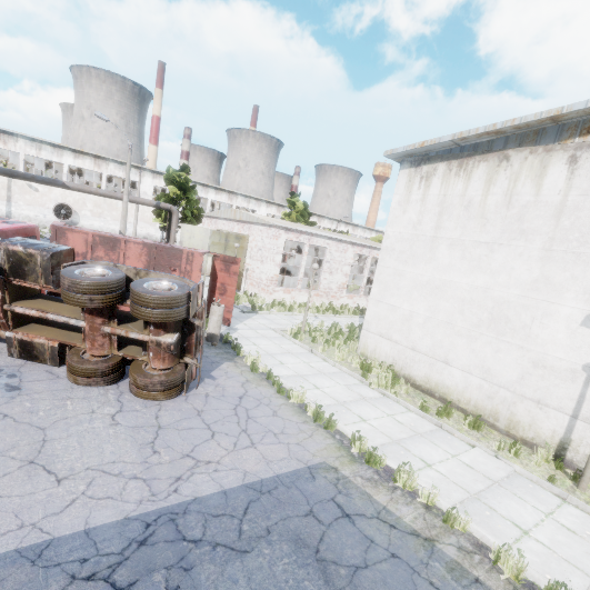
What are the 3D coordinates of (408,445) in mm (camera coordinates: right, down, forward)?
(2742, 3642, 8376)

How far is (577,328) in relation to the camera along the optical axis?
8854mm

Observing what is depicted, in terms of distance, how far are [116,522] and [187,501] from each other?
39.5 inches

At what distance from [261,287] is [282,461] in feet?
56.7

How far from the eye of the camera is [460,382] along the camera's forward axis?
11.1 metres

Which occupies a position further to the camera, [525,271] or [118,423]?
[525,271]

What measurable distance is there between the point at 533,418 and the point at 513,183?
6.61m

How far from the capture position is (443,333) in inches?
461

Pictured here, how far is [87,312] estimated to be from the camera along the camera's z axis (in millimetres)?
8262

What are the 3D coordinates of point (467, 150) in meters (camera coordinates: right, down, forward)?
(5.51, -4.59, 11.63)

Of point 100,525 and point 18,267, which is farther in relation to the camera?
point 18,267

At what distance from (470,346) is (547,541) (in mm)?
5808

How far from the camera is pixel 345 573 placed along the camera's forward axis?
4599 millimetres

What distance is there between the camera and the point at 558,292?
925cm

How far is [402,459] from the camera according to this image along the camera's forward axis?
7.70 metres

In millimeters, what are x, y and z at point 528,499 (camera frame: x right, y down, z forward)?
(4819, 4232, 7064)

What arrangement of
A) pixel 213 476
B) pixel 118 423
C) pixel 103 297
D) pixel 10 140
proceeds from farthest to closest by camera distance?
pixel 10 140 → pixel 103 297 → pixel 118 423 → pixel 213 476

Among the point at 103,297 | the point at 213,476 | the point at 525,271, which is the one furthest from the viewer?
the point at 525,271

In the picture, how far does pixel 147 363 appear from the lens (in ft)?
28.6

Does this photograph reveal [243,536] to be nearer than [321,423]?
Yes

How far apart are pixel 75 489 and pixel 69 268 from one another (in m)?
4.85

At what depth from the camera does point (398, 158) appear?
1370 centimetres

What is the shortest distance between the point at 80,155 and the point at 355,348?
4445cm
